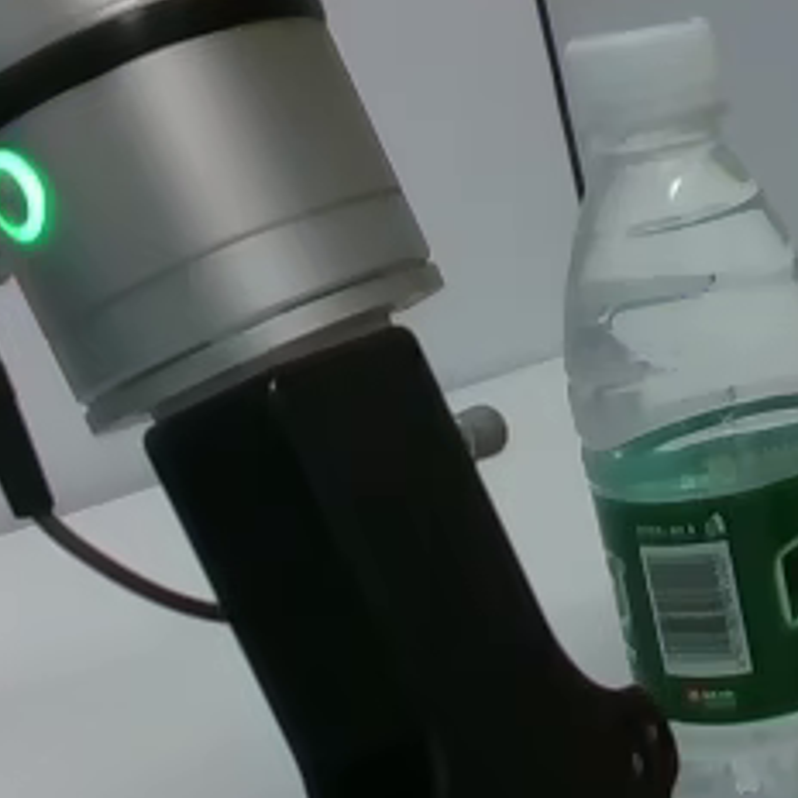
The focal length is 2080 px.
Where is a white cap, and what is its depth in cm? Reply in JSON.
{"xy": [631, 80], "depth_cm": 42.5}
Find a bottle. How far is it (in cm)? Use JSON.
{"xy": [699, 362], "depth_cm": 43.8}
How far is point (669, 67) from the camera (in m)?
0.42
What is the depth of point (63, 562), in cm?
79.1
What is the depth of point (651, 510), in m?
0.45
